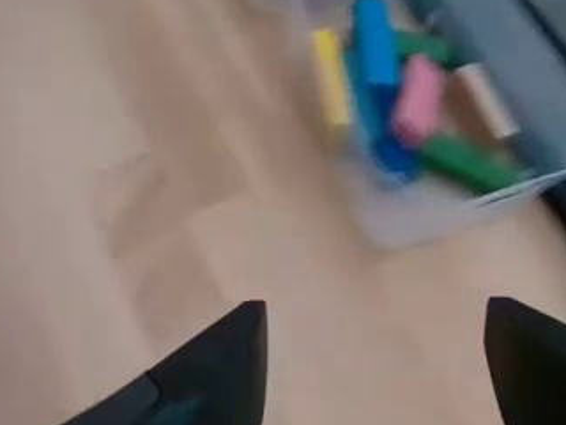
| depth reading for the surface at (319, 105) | 41 cm |
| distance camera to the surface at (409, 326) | 35 cm |
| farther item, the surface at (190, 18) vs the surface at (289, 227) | the surface at (190, 18) |
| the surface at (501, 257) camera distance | 38 cm |
